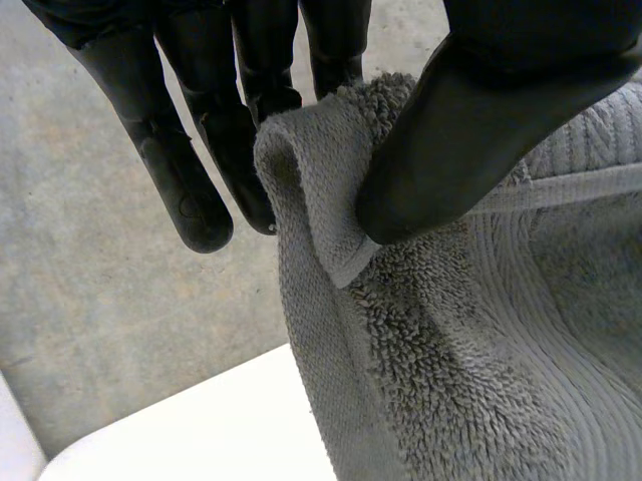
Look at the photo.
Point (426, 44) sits 68.4cm from the camera.
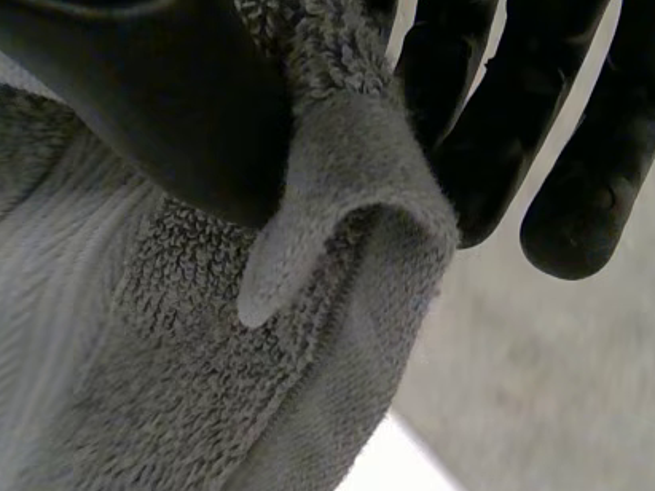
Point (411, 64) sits 14.0cm from the camera.
